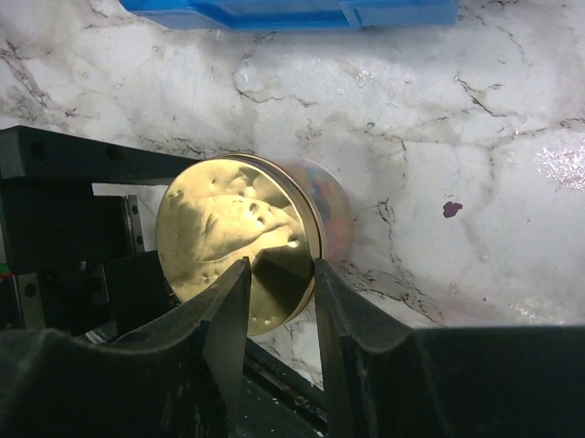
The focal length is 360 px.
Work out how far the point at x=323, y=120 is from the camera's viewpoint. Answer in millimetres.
Roughly 201 mm from the viewpoint.
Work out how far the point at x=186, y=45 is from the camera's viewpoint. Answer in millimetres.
Roughly 230 mm from the viewpoint.
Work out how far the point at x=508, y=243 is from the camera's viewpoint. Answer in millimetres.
Roughly 172 mm from the viewpoint.
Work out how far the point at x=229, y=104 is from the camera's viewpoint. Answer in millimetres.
Roughly 223 mm from the viewpoint.
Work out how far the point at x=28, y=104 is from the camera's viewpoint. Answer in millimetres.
Roughly 304 mm from the viewpoint.
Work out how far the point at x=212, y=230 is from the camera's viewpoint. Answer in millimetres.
Roughly 160 mm from the viewpoint.
